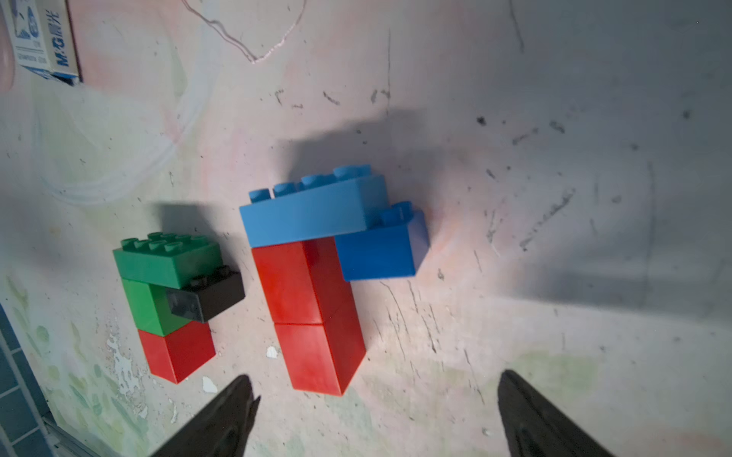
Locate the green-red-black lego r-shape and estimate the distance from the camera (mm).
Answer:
(170, 292), 169 mm

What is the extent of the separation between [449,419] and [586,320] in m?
0.088

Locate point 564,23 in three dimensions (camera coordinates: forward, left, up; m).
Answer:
(0.089, -0.067, 0.069)

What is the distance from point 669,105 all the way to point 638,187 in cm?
2.5

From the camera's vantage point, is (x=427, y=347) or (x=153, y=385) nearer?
(x=427, y=347)

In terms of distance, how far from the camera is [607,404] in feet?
0.372

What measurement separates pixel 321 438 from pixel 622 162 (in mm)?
236

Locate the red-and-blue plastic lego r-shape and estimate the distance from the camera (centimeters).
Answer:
[313,285], 12.0 centimeters

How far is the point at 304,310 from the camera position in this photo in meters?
0.125

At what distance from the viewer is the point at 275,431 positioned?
0.219 meters

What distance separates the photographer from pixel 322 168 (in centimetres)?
13.8

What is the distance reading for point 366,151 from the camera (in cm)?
12.6

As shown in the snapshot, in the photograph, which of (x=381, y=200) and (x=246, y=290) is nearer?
(x=381, y=200)

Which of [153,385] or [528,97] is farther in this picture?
[153,385]

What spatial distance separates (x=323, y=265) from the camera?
4.97 inches

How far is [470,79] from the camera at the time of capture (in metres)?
0.103

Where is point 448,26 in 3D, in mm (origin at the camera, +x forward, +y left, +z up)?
(102, -31, 77)

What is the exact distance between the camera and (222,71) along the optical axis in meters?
0.148

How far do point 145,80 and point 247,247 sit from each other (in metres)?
0.126
